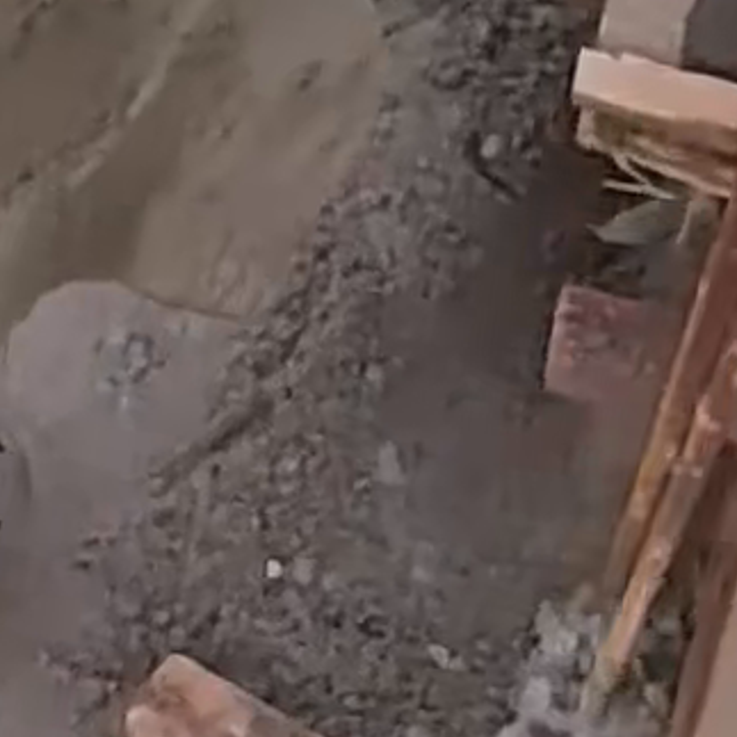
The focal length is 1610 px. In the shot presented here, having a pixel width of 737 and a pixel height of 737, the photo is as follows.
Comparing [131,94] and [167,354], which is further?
[167,354]

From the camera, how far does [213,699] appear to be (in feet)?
3.708

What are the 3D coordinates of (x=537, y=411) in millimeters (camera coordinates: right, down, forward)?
(133, 34, 1268)

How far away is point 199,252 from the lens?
2.707 feet

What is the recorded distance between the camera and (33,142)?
850 mm

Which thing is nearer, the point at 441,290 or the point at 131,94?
the point at 131,94

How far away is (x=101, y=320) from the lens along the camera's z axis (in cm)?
131.5

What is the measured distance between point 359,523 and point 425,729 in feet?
0.553

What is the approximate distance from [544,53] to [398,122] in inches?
5.47

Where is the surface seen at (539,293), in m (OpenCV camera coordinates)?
(0.136, -0.060, 1.279)

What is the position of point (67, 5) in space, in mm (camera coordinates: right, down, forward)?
(-160, -194, 912)

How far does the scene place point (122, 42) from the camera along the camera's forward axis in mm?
904

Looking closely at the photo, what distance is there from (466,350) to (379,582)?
195mm

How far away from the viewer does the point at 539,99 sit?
4.443ft

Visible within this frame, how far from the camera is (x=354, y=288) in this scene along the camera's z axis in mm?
1275

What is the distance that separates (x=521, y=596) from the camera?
1.221m

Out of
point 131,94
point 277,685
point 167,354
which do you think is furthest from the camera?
point 167,354

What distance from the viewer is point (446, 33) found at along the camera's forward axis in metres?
1.373

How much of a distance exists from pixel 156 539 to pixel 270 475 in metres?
0.098

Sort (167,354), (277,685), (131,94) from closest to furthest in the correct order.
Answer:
(131,94), (277,685), (167,354)

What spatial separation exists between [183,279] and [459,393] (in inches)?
18.69

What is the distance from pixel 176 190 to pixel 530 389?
49.2 centimetres
